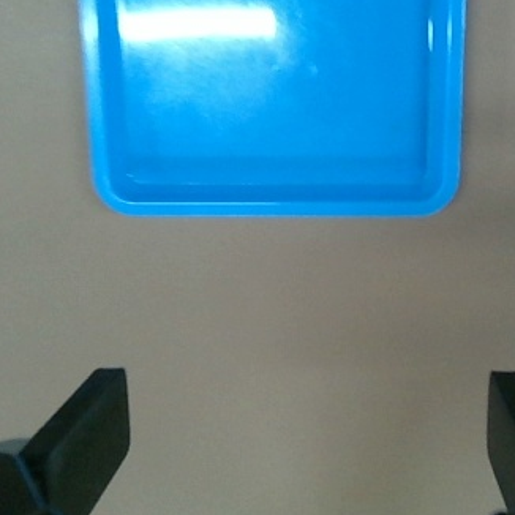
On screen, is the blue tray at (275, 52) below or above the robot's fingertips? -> above
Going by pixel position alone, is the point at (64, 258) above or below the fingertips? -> above
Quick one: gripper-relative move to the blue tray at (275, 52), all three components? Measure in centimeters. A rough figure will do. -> 6 centimeters left, 14 centimeters up, 41 centimeters forward
